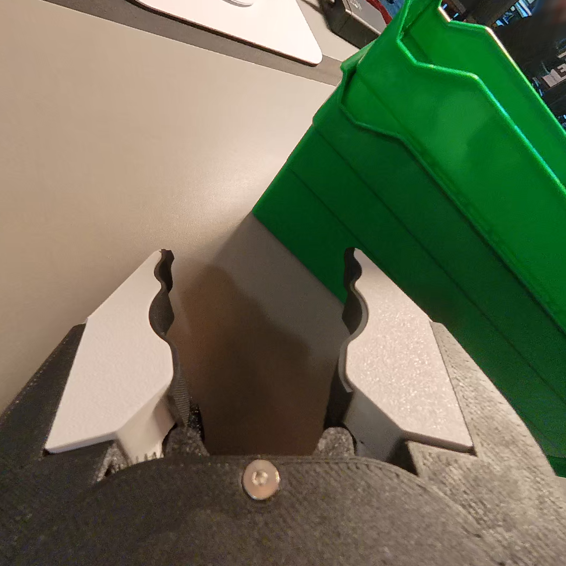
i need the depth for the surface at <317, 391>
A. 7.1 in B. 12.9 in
A

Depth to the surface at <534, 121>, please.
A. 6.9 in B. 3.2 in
A

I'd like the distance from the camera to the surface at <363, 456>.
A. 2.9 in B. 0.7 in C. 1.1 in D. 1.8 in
A

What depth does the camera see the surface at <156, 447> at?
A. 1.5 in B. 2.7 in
B

